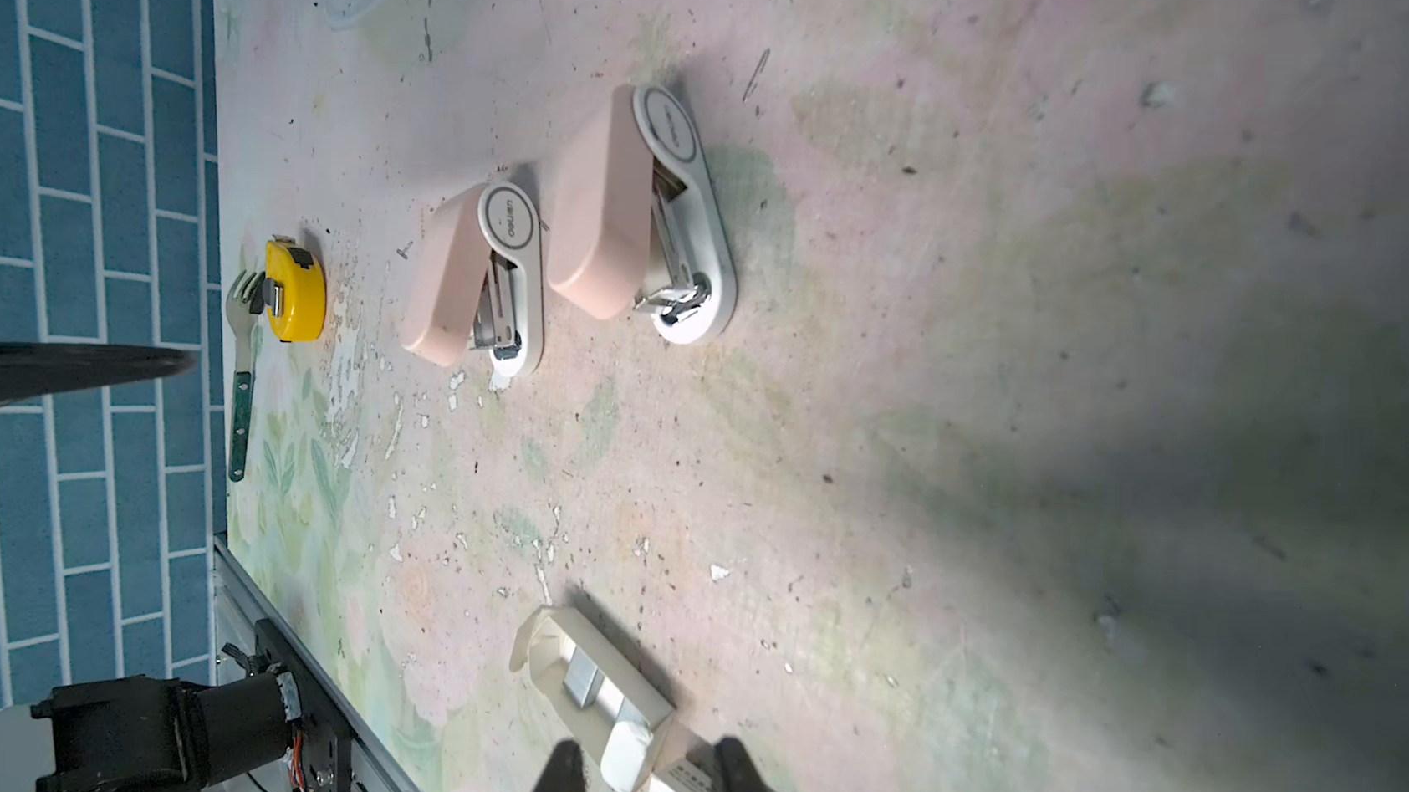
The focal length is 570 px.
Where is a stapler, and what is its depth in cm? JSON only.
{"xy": [639, 236], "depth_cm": 13.7}
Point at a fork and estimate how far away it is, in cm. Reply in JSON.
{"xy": [243, 291], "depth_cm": 46.7}
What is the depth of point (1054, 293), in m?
0.112
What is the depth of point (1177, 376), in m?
0.101
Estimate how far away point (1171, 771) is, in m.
0.104
